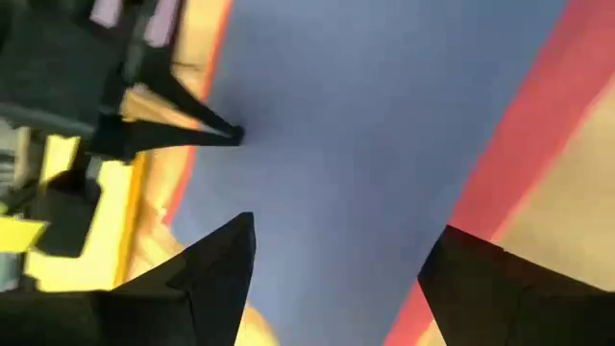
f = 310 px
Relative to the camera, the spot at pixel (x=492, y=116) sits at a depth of 14 centimetres.
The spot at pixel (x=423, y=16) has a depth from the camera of 15 centimetres.
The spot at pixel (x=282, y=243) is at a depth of 21 centimetres.
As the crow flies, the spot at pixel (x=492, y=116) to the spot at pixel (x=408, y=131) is 4 centimetres.
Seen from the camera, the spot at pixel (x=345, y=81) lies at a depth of 18 centimetres.
